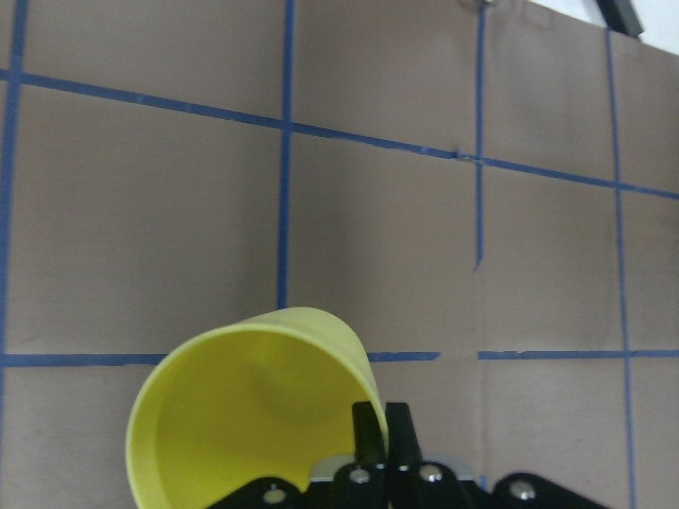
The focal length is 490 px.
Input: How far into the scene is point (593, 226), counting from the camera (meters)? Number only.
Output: 0.673
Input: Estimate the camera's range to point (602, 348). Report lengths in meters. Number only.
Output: 0.661
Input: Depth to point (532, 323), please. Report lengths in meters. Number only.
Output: 0.617
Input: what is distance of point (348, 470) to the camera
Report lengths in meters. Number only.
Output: 0.115
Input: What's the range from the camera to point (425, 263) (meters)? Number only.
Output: 0.563
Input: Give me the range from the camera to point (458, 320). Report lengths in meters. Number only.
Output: 0.574
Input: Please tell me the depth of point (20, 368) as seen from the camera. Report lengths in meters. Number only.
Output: 0.403
